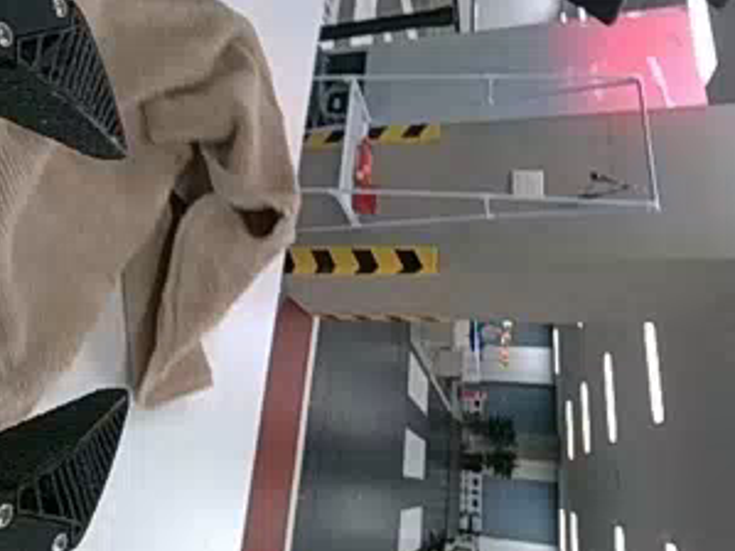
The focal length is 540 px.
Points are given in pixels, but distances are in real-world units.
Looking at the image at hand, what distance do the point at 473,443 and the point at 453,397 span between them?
2.77 m

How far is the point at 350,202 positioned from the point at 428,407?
273.29 inches

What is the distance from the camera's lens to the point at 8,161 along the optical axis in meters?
0.23

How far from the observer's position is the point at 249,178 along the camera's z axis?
31.4 cm

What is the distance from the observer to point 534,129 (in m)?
2.33

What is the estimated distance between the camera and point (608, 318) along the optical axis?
2638 mm

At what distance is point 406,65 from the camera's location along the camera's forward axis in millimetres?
2636

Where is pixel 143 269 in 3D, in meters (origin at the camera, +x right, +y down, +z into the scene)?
(-0.153, -0.004, 0.353)

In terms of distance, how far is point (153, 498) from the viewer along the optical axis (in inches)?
15.33

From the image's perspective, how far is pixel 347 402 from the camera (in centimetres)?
401.5

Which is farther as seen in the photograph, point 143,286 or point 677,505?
point 677,505

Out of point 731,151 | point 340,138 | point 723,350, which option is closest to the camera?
point 731,151

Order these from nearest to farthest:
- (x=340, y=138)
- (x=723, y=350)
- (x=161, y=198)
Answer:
(x=161, y=198)
(x=340, y=138)
(x=723, y=350)

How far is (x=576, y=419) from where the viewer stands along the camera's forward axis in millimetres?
11204

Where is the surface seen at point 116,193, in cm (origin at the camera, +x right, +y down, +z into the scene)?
(-15.6, -5.1, 31.9)

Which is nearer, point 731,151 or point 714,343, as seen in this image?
point 731,151

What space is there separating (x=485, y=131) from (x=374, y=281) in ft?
2.69

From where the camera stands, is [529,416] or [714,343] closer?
[714,343]

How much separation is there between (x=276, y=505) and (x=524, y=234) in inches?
71.09

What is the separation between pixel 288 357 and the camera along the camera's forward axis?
287.4cm

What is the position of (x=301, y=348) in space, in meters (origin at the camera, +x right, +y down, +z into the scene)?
(-0.385, 0.415, 3.040)

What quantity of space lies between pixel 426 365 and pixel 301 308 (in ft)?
17.06

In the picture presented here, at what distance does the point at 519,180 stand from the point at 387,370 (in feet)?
11.48
